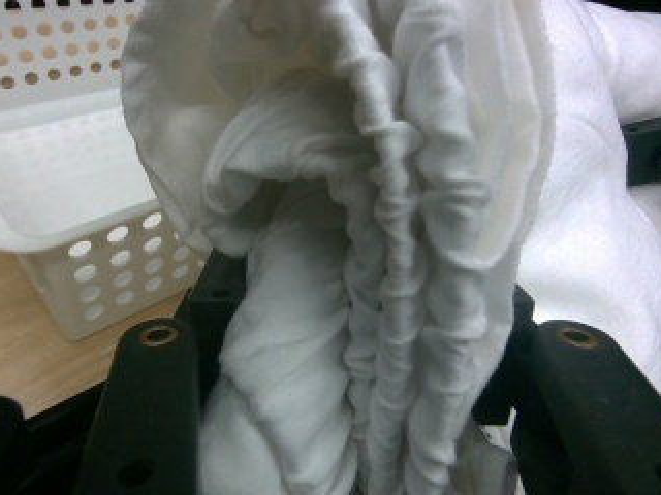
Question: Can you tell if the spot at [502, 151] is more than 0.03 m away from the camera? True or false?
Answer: true

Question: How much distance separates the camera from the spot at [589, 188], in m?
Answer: I'd say 0.131 m.

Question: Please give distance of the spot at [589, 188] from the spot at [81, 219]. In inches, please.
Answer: approx 9.9 in

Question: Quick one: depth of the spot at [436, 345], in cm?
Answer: It's about 6.5 cm away.

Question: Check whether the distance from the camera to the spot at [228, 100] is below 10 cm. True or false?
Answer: true

